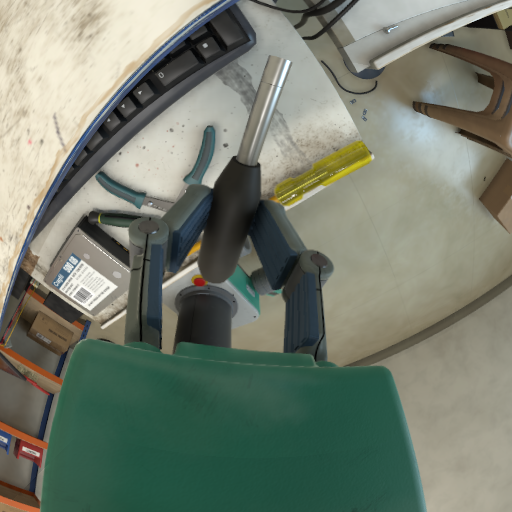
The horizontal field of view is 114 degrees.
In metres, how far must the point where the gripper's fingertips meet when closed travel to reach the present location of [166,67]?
0.135

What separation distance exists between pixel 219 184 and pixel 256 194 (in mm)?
18

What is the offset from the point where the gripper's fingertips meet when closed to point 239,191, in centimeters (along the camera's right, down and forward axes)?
(0.4, -1.2, -1.2)

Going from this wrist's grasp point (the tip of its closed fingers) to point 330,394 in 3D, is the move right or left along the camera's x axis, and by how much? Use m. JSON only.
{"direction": "right", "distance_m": 0.027}

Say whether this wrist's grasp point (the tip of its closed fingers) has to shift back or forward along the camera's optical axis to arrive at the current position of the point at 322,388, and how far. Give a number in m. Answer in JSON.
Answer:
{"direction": "back", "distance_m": 0.080}

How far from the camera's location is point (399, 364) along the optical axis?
71.33 inches

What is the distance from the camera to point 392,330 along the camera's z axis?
69.56 inches

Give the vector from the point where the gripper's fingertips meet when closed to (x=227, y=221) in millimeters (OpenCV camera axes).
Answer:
(-2, 0, -4)

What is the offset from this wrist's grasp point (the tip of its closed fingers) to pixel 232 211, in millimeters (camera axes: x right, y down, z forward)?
(1, -4, -7)

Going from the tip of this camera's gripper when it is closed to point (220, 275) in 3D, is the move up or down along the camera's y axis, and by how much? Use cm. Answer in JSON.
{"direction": "down", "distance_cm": 2.8}

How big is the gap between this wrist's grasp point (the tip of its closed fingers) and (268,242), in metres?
0.022

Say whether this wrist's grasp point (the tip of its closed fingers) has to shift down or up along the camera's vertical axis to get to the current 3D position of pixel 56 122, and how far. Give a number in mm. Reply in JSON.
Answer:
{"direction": "up", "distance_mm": 61}

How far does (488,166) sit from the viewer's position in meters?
0.861

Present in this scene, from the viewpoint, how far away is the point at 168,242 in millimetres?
93

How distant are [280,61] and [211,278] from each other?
0.117 meters

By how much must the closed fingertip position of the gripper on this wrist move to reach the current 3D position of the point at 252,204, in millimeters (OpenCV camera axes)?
(10, -7, -6)

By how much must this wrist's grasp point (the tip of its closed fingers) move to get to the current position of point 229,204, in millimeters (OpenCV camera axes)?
(0, -7, -9)

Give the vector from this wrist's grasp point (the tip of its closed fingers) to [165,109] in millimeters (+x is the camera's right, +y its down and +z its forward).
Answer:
(-64, -105, 56)

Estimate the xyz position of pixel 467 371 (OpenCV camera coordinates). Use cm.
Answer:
(164.7, 89.9, 137.8)
